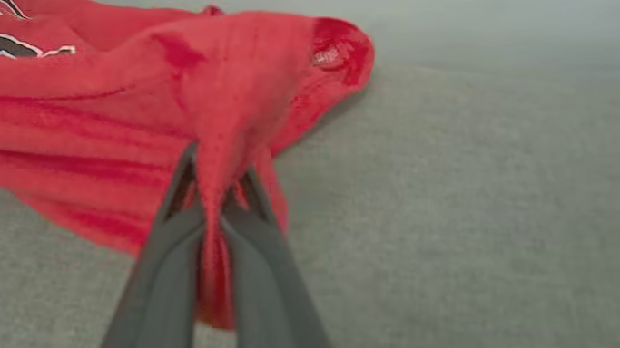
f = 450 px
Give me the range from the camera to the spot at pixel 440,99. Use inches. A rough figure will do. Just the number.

9

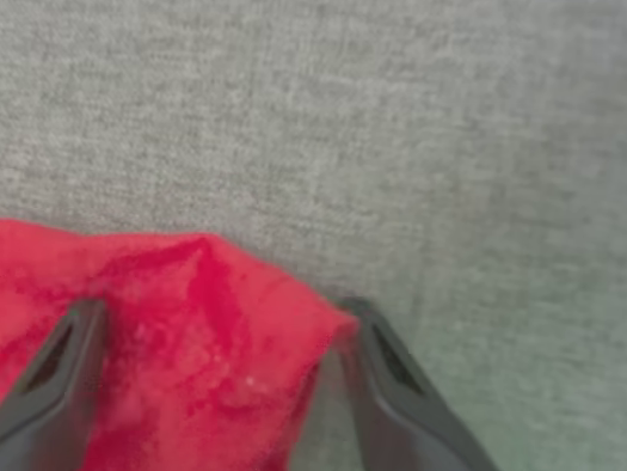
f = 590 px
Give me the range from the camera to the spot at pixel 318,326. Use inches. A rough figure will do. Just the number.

3

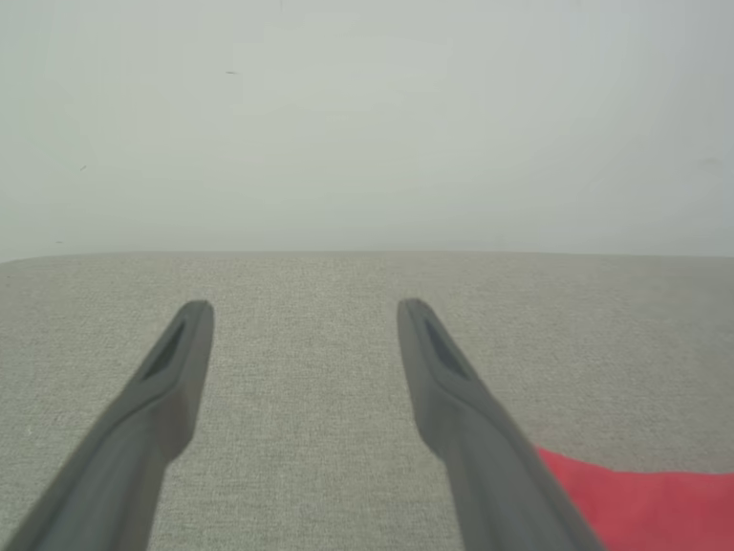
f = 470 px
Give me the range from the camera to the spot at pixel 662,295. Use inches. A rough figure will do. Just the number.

18

